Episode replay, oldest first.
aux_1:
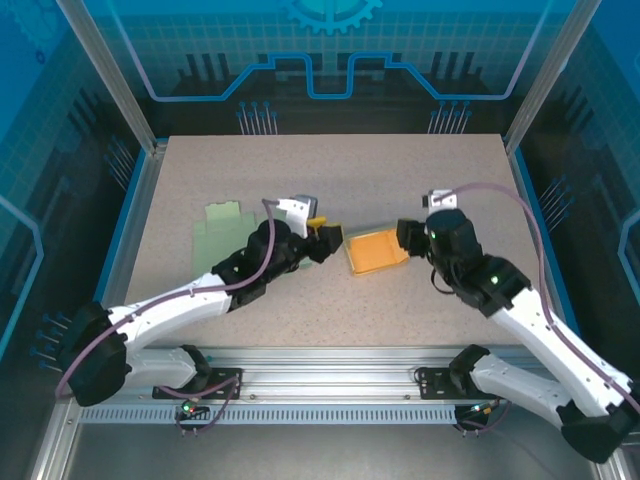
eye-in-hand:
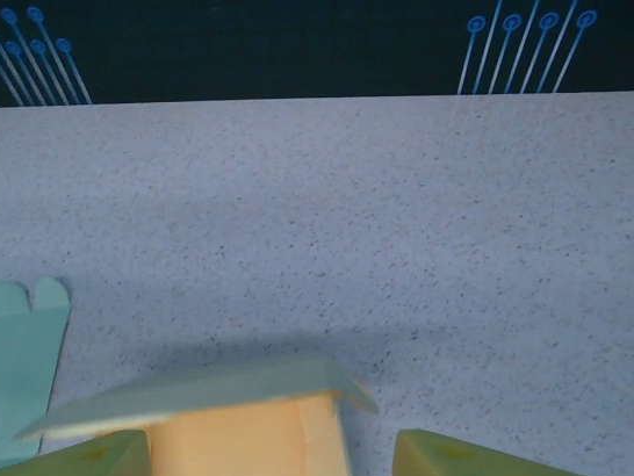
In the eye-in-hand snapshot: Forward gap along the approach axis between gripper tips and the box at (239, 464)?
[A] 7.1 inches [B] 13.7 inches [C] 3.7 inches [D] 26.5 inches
[A] 7.1 inches
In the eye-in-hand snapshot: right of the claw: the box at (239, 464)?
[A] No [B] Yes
[A] No
